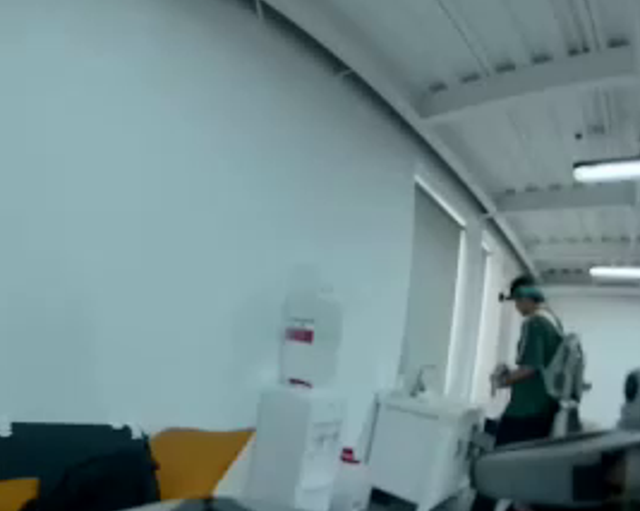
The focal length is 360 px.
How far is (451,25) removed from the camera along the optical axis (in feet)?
7.768

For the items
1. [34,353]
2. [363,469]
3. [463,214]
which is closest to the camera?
[34,353]

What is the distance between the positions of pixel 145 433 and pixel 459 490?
2.731 metres

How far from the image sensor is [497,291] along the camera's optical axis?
5522mm

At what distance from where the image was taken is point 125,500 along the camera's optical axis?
2.133 ft

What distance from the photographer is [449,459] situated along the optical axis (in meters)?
2.492

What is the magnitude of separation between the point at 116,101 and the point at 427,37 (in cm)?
212.7

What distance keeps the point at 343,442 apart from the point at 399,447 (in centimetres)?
46.8

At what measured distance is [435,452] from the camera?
2381mm

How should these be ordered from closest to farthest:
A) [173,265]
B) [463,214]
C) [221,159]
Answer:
[173,265] → [221,159] → [463,214]

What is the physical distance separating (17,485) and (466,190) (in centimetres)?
483.6

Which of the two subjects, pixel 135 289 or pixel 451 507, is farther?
pixel 451 507

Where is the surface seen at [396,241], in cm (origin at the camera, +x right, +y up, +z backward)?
(60.6, 11.7, -302.3)

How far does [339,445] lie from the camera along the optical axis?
1.779m

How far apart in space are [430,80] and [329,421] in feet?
8.692

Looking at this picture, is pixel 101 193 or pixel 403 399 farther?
pixel 403 399

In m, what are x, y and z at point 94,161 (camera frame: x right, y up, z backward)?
(-0.869, 0.416, -1.269)

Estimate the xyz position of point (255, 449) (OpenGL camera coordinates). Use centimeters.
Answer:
(-29.1, -101.0, -170.7)

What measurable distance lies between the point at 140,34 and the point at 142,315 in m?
1.345

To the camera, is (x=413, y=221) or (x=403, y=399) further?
(x=413, y=221)

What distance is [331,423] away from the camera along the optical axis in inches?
68.53

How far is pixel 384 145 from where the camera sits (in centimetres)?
306.0

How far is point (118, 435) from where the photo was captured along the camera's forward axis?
1143mm
